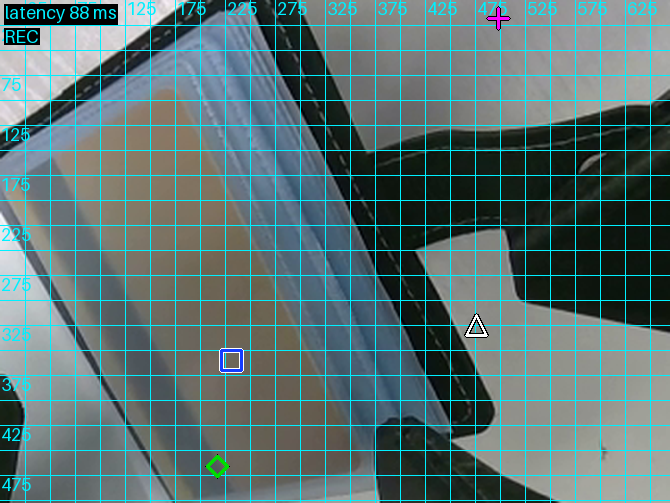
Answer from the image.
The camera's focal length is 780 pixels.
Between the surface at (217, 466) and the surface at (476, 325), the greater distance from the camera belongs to the surface at (476, 325).
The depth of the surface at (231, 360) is 6.4 in.
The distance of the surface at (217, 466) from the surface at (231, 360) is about 1.1 in.
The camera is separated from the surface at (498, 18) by 8.1 in.
